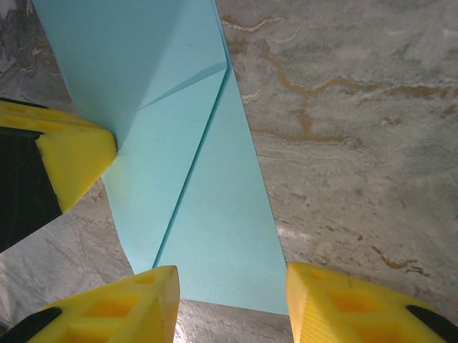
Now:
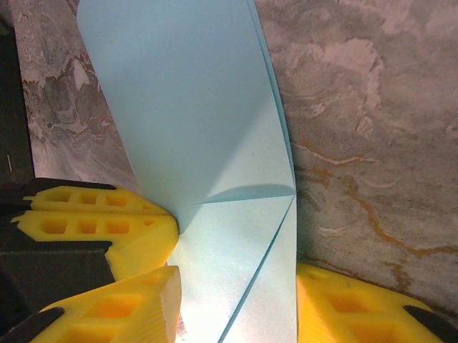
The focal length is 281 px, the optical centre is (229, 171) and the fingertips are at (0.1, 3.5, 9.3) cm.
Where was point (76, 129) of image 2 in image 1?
[2, 68]
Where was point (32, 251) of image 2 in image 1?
out of view
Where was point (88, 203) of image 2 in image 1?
[16, 111]
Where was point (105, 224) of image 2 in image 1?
[36, 123]
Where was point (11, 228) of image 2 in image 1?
out of view
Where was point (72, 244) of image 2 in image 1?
[0, 128]
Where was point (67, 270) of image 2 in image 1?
out of view
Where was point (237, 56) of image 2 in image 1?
out of view
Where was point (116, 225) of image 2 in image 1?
[48, 126]
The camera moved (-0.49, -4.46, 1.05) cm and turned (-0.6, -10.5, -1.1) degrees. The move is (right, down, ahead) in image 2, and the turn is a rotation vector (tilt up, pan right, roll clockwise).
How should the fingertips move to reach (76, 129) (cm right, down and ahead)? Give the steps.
Match in image 1: (2, 68)
Lens distortion: small
Without the rotation = (2, 68) rotated by (0.6, 10.5, 1.1) degrees = (78, 73)
Parallax in y = 73 - 129 = -56 px
Pixels from centre = 73 - 171 = -98 px
Depth = (focal length · move down - pixels from centre · move ahead) / parallax = (281 · (-4.46) - (-98) · 1.05) / (-56) = (-1253.26 - (-102.9)) / (-56) = -1150.36 / (-56) = 20.5 cm
Right of the camera ≈ -11.4 cm
Down from the camera ≈ -3.1 cm
Offset = (right, down, depth) - fingertips = (-11.4, -3.1, 20.5) - (0.1, 3.5, 9.3) = (-11.5, -6.6, 11.2) cm
If I closed now, would that point be between the fingertips? no
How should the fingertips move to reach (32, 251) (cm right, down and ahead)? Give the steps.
Match in image 1: out of view, so can't triangulate
Estimated depth ≈ 9.4 cm
Right of the camera = (x - centre x) · depth / focal length = (32 - 229) · 9.4 / 281 = -6.6 cm
Down from the camera = (y - centre y) · depth / focal length = (251 - 171) · 9.4 / 281 = 2.7 cm
Offset = (right, down, depth) - fingertips = (-6.6, 2.7, 9.4) - (0.1, 3.5, 9.3) = (-6.7, -0.8, 0.1) cm
If I closed now, would that point be between the fingertips? no
